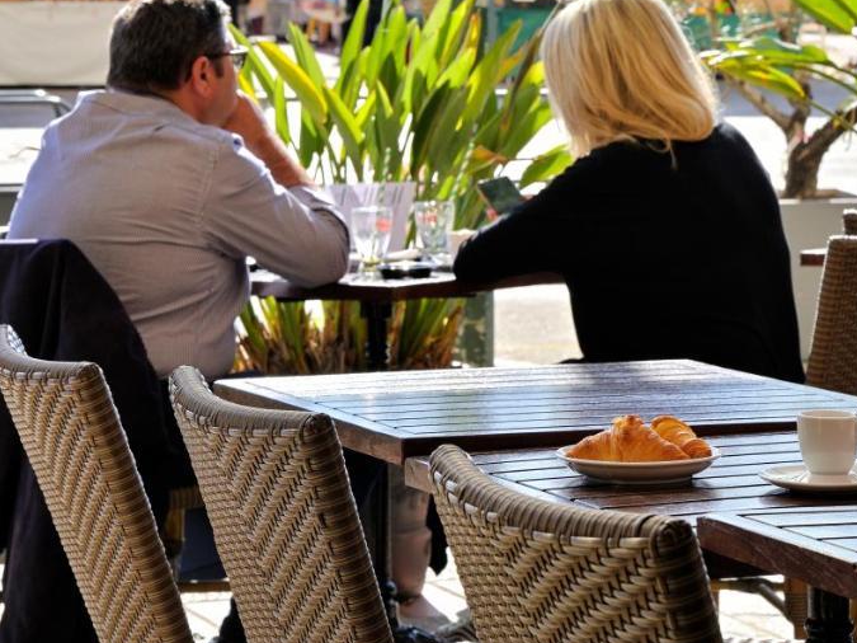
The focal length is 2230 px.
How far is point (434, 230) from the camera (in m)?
5.414
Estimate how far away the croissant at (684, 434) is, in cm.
292.4
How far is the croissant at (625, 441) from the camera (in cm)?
287.5
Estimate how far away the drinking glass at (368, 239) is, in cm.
525.0
